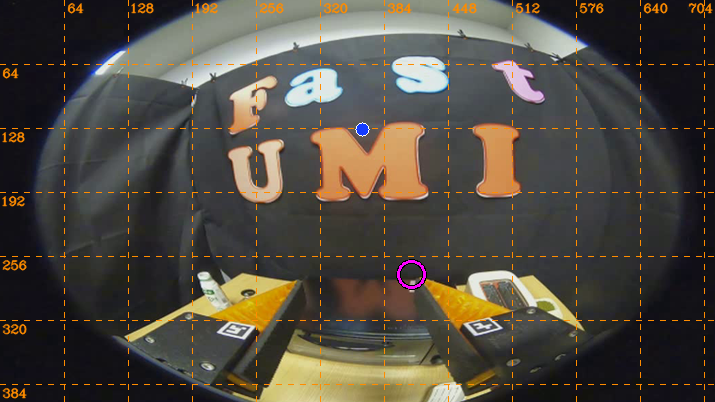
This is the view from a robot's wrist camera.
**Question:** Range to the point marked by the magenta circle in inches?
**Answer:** 30.0 inches

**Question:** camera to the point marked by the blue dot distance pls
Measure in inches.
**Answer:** 28.9 inches

